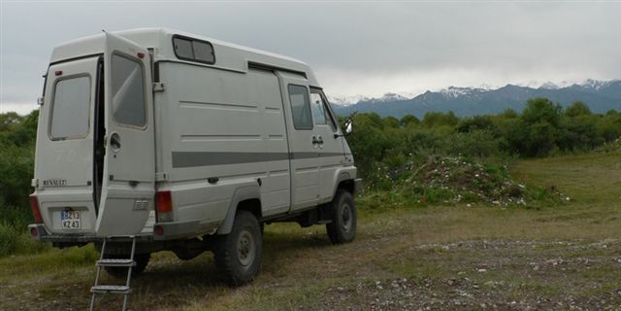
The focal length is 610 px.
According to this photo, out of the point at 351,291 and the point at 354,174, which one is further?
the point at 354,174

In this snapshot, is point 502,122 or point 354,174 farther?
point 502,122

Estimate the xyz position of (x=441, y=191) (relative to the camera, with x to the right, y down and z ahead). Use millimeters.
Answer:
(3719, 1029, 17297)

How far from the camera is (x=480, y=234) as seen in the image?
11.0 m

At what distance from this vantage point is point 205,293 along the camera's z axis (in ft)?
23.9

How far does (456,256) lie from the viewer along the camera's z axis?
8.49 meters

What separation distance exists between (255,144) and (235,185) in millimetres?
742

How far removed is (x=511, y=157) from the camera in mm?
28172

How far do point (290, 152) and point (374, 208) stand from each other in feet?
26.3

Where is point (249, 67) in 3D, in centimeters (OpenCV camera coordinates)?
(-81, -117, 814)

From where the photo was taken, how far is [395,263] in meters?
8.07

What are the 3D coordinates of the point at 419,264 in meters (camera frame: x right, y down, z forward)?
(1.41, 1.41, 7.91)

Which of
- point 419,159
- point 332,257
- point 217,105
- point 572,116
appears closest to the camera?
point 217,105

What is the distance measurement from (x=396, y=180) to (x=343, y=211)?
965 cm

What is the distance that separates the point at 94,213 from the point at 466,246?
562cm

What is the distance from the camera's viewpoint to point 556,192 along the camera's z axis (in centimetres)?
1825

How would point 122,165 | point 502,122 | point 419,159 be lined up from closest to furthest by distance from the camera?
point 122,165, point 419,159, point 502,122

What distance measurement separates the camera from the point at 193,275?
852 centimetres

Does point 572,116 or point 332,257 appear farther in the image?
point 572,116

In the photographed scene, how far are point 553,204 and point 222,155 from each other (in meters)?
12.5

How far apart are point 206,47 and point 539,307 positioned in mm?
4635

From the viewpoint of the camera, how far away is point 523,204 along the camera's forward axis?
1675 cm

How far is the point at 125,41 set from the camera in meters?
6.37
